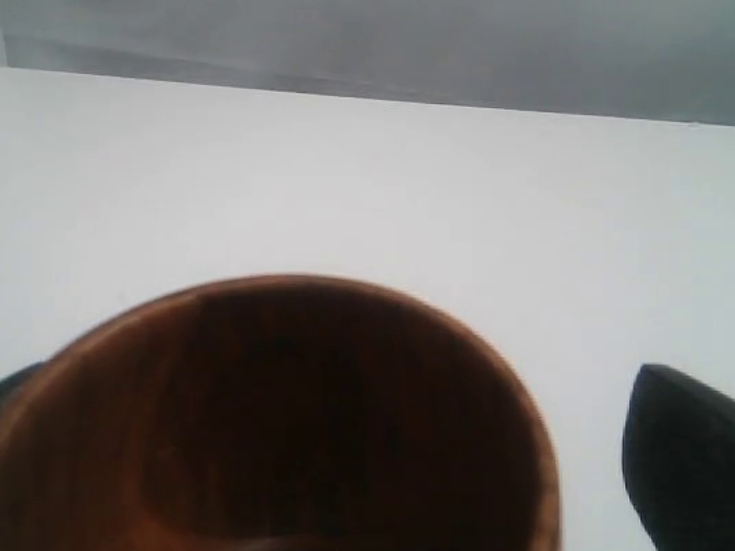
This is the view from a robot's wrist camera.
<question>Checking: how far is point (196, 325) from my camera right now? Tell me briefly.</question>
<answer>Measured from the camera, point (196, 325) is 10.4cm away.</answer>
<question>Tell me how far into the scene point (252, 39) sits, measured from the camera. Tell me briefly.</question>
<answer>The photo places point (252, 39) at a depth of 53.2cm.</answer>
<question>How much farther than point (423, 365) is point (338, 161) from the camera? Use a full sentence.</question>
<answer>Point (338, 161) is more remote from the camera than point (423, 365) by 22.8cm.</answer>
<question>Point (231, 388) vs point (211, 114), which is nearer the lens? Use a full sentence.</question>
<answer>Comparing point (231, 388) with point (211, 114), the nearer to the camera is point (231, 388).</answer>
